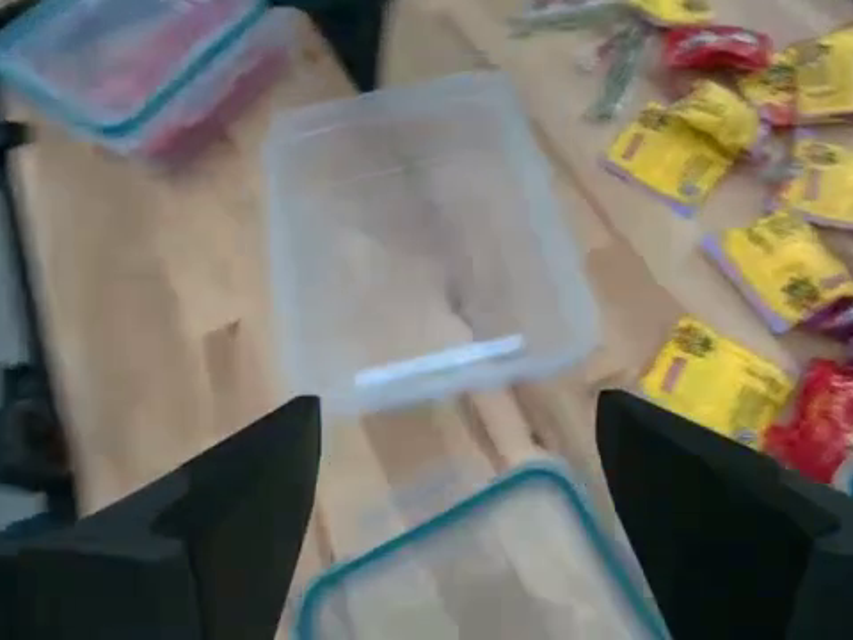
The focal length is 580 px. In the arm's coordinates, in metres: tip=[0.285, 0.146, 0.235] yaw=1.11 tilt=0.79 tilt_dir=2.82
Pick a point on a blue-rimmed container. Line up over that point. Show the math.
Blue-rimmed container: pixel (468, 552)
Going straight down, the gripper lands at: (495, 527)
Offset right in the picture ≈ -0.016 m
Offset up in the picture ≈ -0.012 m
Picture right, in the arm's axes = (cos(yaw), sin(yaw)) = (cos(1.11), sin(1.11)) = (0.445, 0.896)
Picture up, in the arm's axes = (-sin(yaw), cos(yaw)) = (-0.896, 0.445)
Move = offset right × picture right + offset up × picture up = -0.016 × (0.445, 0.896) + (-0.012) × (-0.896, 0.445) = (0.004, -0.020) m
Target = tip + move = (0.285, 0.146) + (0.004, -0.020) = (0.289, 0.126) m
Distance to move = √(0.004² + (-0.020)²) = 0.02040 m
Lined up already (within 0.02 m)? 0.02040 ≥ 0.02, so no
